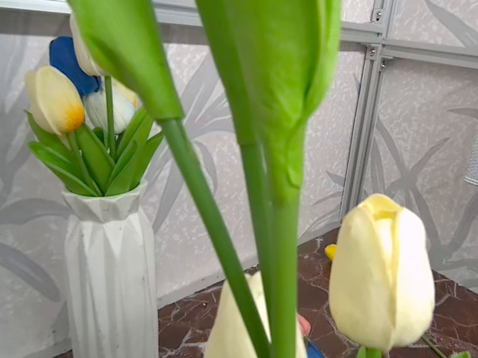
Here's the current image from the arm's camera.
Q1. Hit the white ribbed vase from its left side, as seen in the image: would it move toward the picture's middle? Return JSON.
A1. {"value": "yes"}

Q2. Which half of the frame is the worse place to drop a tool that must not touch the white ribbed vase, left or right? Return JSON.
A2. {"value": "left"}

